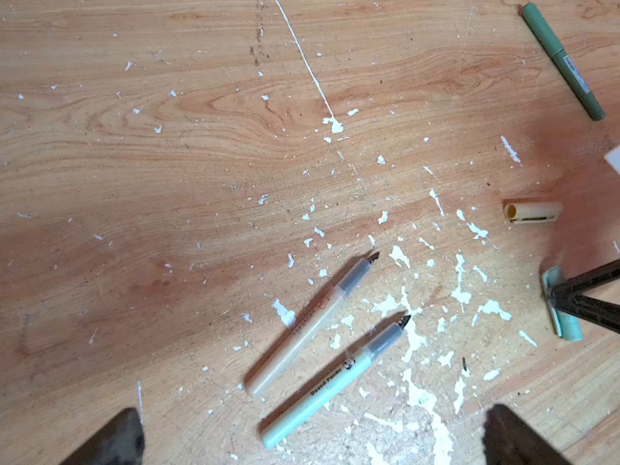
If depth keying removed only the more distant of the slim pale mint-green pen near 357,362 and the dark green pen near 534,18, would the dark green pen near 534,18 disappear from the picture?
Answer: Yes
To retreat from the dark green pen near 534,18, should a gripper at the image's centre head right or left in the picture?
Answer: Left
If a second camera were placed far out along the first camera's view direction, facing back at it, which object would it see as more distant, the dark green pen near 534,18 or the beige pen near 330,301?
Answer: The beige pen
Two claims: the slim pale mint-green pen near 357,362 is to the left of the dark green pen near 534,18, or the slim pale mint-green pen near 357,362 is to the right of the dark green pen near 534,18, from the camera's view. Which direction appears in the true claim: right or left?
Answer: Left
